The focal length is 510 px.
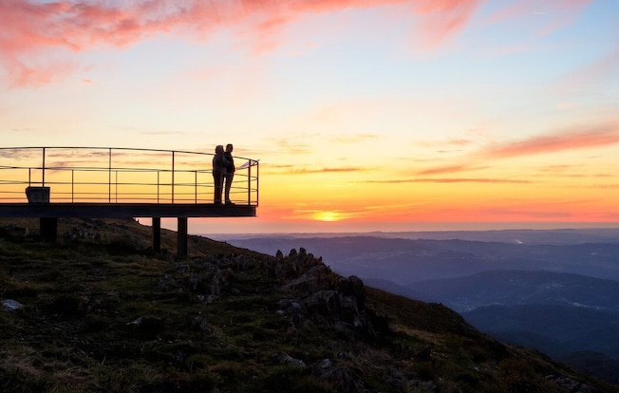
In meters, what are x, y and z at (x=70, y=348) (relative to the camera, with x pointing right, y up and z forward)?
(-4.83, -3.08, 10.53)

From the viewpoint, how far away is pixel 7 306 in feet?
41.4

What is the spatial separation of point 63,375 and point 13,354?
1.37 m

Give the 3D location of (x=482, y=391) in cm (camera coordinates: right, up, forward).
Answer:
(472, -531, 1387)

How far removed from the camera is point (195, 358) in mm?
10935

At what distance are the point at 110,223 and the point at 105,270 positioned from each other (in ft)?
92.2

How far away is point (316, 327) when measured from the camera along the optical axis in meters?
14.6

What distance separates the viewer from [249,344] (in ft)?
41.0

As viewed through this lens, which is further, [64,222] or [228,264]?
[64,222]

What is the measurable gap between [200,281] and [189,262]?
446 cm

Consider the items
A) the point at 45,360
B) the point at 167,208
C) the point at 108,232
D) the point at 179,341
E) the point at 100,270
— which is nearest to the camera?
the point at 45,360

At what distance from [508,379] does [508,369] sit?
2.15 m

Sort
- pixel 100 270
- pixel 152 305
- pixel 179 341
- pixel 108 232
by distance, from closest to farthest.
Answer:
pixel 179 341 → pixel 152 305 → pixel 100 270 → pixel 108 232

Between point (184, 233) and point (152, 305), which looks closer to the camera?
point (152, 305)

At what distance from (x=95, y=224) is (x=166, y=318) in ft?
91.8

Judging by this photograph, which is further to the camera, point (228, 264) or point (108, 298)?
point (228, 264)

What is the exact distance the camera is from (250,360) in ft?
37.5

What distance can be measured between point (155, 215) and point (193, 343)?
14.0m

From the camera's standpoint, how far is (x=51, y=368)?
9.43 metres

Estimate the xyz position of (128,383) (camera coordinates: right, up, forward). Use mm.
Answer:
(-3206, -3329, 9227)

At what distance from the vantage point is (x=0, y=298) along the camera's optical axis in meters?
13.1

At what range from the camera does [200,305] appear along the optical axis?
1515 cm

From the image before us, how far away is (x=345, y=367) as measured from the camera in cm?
1139
